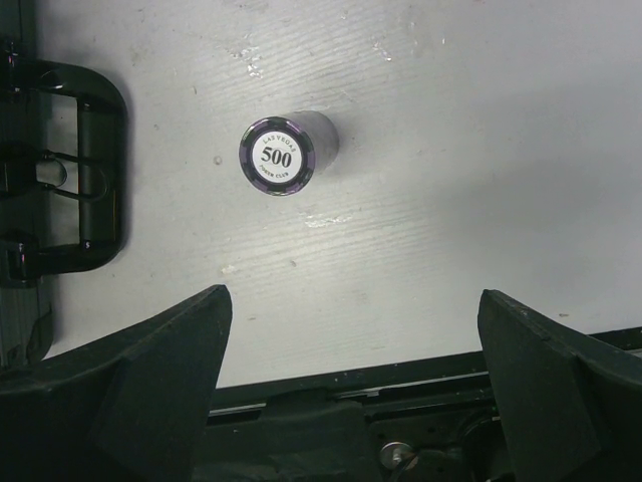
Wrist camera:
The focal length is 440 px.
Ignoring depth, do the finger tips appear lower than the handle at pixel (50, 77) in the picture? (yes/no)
Yes.
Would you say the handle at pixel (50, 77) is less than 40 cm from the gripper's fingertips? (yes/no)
Yes.
